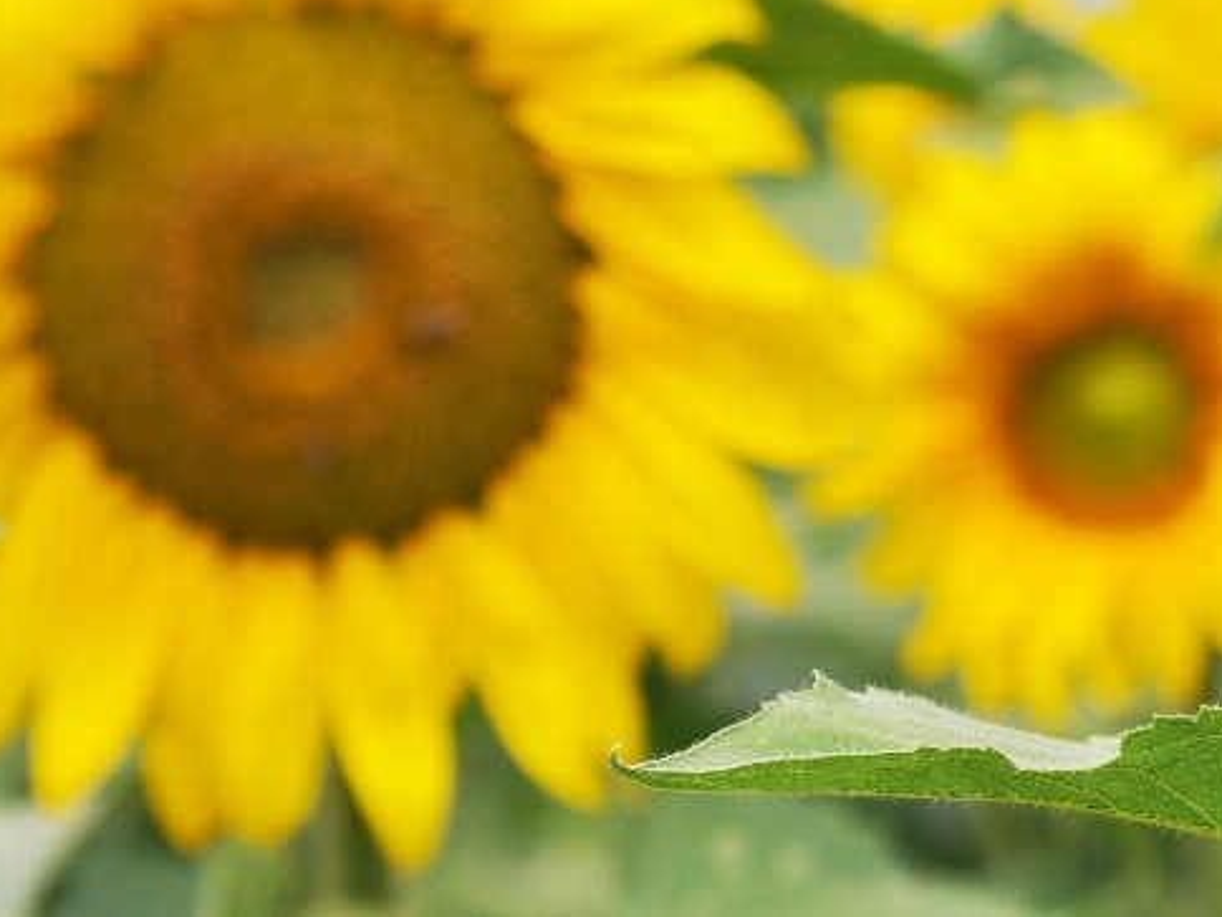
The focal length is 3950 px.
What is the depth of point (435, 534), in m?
0.902
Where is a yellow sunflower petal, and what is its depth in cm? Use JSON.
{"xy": [387, 706], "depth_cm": 88.8}
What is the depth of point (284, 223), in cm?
90.1
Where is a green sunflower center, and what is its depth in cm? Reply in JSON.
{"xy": [306, 279], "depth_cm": 90.6}
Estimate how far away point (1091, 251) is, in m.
1.117
